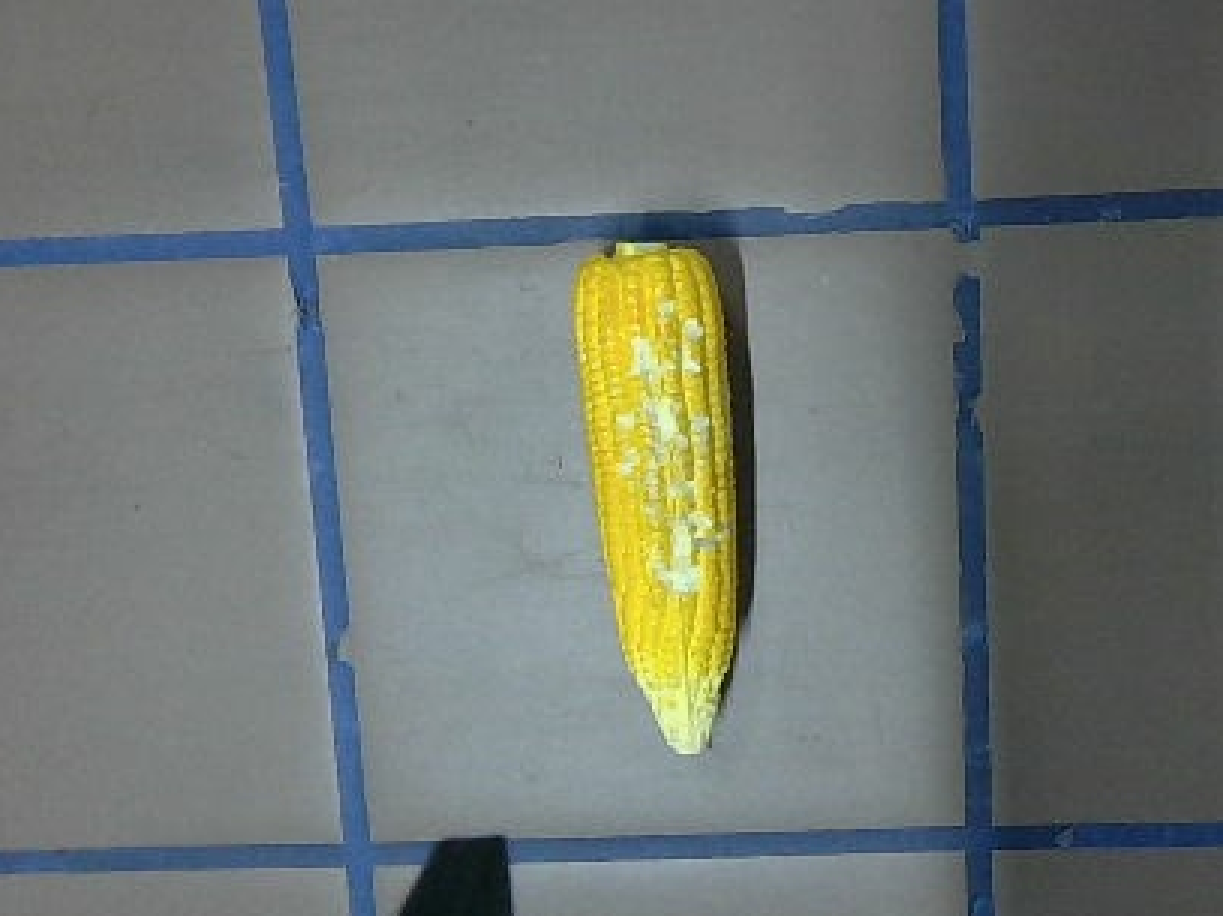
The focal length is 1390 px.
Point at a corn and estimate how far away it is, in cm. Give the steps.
Location: (650, 346)
Opposite edges: (644, 243), (680, 752)
Apparent size = sqrt((680 - 644)^2 + (752 - 243)^2) = 510 px
Real size: about 18.1 cm
Depth = focal length * real size / apparent size = 1390 * 18.1 / 510 = 49.3 cm
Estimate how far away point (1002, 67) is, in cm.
48.4
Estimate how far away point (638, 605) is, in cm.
47.4
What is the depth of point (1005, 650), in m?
0.517
